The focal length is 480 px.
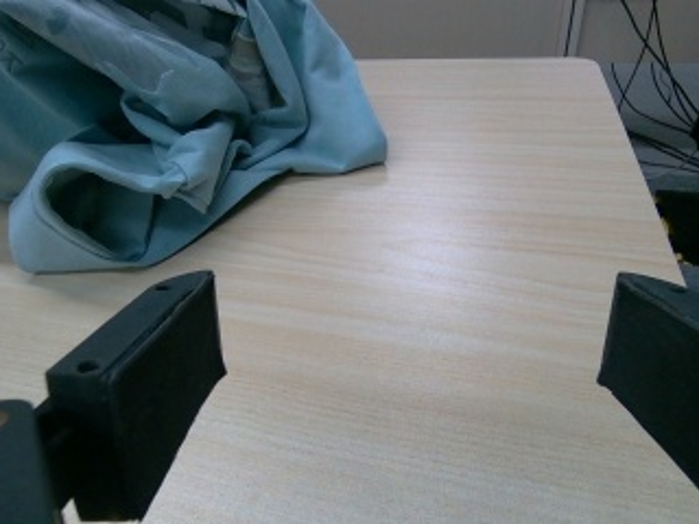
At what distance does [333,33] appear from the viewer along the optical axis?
303mm

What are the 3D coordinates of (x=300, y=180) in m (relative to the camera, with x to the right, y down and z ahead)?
(-0.031, -0.052, 0.301)

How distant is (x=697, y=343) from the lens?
7.1 cm

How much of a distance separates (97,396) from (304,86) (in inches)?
10.65

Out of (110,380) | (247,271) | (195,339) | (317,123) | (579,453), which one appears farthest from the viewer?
(317,123)

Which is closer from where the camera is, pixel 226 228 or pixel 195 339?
pixel 195 339

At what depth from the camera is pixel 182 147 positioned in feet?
0.779

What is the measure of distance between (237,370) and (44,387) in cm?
7.4

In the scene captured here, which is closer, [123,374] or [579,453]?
[123,374]

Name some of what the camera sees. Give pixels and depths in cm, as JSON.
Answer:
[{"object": "cloth", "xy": [156, 121], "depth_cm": 24.6}]

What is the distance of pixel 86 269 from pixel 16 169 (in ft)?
0.268

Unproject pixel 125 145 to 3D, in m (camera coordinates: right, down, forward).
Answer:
(-0.123, -0.065, 0.266)

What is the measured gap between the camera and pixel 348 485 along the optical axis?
140mm

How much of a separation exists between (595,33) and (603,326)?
156.2 cm

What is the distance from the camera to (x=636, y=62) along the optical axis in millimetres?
1407

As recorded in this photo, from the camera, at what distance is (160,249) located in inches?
9.64

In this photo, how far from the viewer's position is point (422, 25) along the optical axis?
153.1 centimetres

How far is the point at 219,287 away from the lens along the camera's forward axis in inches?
8.74
